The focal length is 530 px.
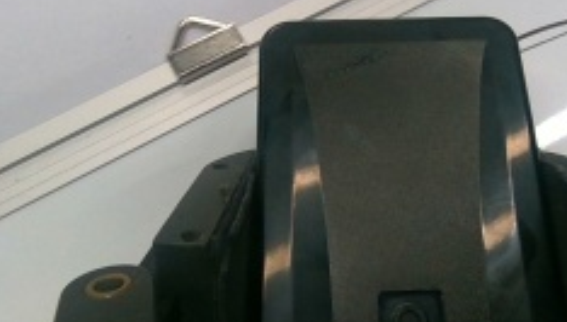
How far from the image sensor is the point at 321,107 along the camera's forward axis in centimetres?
8.4

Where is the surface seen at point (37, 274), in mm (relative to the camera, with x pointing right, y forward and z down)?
(-53, 120, 25)

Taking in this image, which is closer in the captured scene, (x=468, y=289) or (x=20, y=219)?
(x=468, y=289)

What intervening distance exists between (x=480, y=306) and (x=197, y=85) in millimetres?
86

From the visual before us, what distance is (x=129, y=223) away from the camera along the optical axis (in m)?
0.121

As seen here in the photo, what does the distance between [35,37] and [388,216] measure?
12.7 cm

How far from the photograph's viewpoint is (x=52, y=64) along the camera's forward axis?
15.4 cm

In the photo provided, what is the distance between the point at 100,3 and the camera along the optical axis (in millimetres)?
161

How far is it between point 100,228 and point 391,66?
0.075 metres

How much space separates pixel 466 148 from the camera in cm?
8.0

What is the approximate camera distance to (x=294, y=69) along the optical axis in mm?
88

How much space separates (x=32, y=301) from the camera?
4.65 inches

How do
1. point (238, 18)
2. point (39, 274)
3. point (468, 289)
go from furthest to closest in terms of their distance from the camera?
point (238, 18) → point (39, 274) → point (468, 289)

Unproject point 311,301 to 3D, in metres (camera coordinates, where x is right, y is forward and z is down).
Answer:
(0.004, 0.072, 0.019)

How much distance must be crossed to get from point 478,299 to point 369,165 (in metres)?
0.025

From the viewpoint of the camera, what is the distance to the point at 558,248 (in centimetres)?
7.4

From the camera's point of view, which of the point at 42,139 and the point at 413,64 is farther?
the point at 42,139

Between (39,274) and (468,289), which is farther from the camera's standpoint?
(39,274)

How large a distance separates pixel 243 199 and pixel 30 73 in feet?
0.334

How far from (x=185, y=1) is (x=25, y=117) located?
0.054m

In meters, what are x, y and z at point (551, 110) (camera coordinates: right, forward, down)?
(0.065, 0.121, -0.012)

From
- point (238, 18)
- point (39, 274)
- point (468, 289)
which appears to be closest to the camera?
point (468, 289)

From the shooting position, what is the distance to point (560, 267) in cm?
7.3
